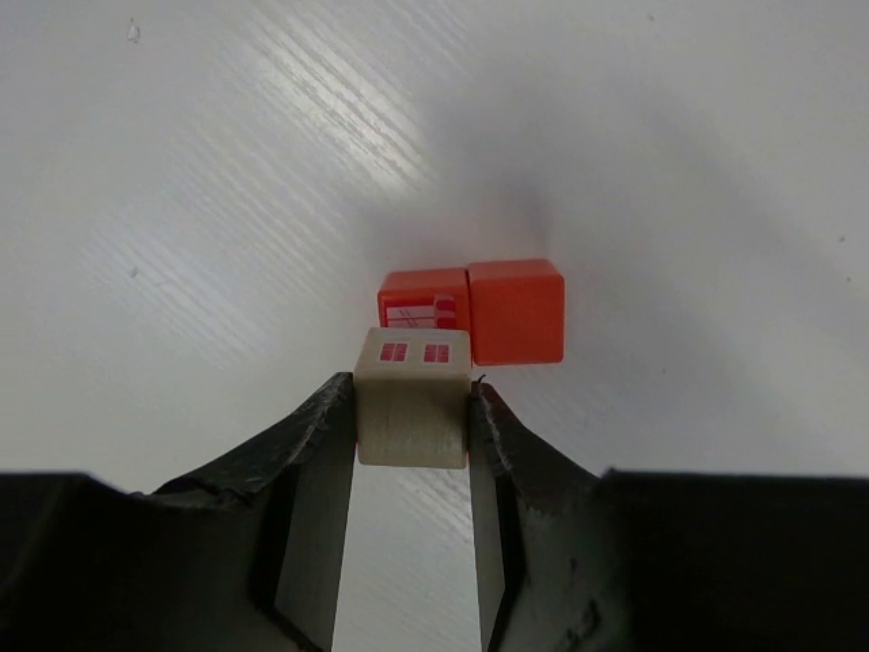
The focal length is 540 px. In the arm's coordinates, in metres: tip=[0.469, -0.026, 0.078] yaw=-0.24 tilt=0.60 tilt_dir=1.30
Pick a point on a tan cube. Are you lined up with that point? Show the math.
Tan cube: pixel (412, 376)
Where the gripper would land if it went straight down: (412, 390)
Offset right in the picture ≈ 0.001 m
Offset up in the picture ≈ 0.008 m
Picture right, in the arm's axes = (cos(yaw), sin(yaw)) = (cos(-0.24), sin(-0.24)) = (0.971, -0.238)
Picture up, in the arm's axes = (-sin(yaw), cos(yaw)) = (0.238, 0.971)
Move = offset right * picture right + offset up * picture up = 0.001 * (0.971, -0.238) + 0.008 * (0.238, 0.971) = (0.003, 0.008) m
Target = tip + move = (0.469, -0.026) + (0.003, 0.008) = (0.472, -0.018) m
Distance to move = sqrt(0.003^2 + 0.008^2) = 0.009 m
Lined up (within 0.02 m)? 0.009 < 0.02, so yes
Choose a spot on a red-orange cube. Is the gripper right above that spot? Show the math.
Red-orange cube: pixel (518, 295)
Where the gripper would land if it went straight down: (412, 390)
Offset right in the picture ≈ 0.033 m
Offset up in the picture ≈ 0.020 m
Picture right, in the arm's axes = (cos(yaw), sin(yaw)) = (cos(-0.24), sin(-0.24)) = (0.971, -0.238)
Picture up, in the arm's axes = (-sin(yaw), cos(yaw)) = (0.238, 0.971)
Move = offset right * picture right + offset up * picture up = 0.033 * (0.971, -0.238) + 0.020 * (0.238, 0.971) = (0.037, 0.012) m
Target = tip + move = (0.469, -0.026) + (0.037, 0.012) = (0.506, -0.014) m
Distance to move = sqrt(0.037^2 + 0.012^2) = 0.039 m
Lined up (within 0.02 m)? 0.039 >= 0.02, so no
